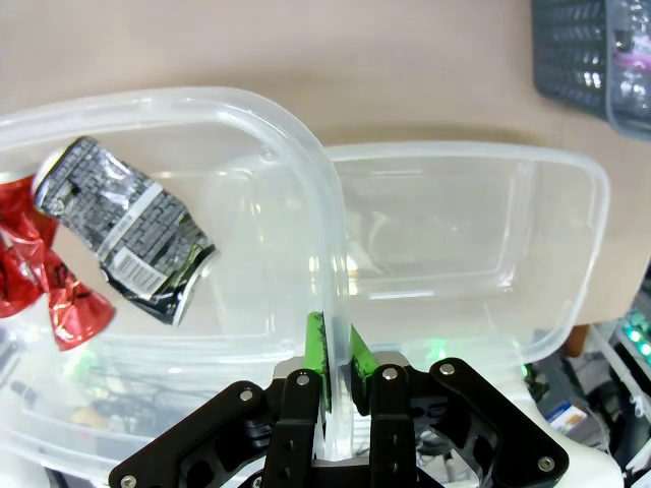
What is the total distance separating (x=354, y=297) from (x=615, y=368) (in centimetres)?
166.5

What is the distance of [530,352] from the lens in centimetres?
32.0

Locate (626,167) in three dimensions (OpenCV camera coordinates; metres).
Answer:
(0.356, -0.099, 0.325)

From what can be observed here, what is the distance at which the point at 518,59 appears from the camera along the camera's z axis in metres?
0.280

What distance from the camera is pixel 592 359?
1.680 metres

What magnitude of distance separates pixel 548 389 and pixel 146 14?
1.816m

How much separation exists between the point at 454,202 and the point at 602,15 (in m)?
0.227

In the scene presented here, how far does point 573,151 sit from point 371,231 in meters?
0.238

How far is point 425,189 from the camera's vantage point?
34.1 centimetres

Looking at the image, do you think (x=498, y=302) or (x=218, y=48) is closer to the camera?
(x=218, y=48)

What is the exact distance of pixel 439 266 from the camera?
381mm

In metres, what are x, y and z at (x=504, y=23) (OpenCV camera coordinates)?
(0.163, -0.208, 0.264)

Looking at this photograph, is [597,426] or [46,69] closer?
[46,69]

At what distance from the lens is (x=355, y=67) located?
0.946ft

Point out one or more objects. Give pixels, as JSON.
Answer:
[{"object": "black can", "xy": [127, 229]}, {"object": "red can", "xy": [51, 295]}]

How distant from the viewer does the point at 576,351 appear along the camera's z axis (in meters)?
1.544

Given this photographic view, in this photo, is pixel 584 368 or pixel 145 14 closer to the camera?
pixel 145 14

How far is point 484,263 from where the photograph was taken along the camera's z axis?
0.380 metres
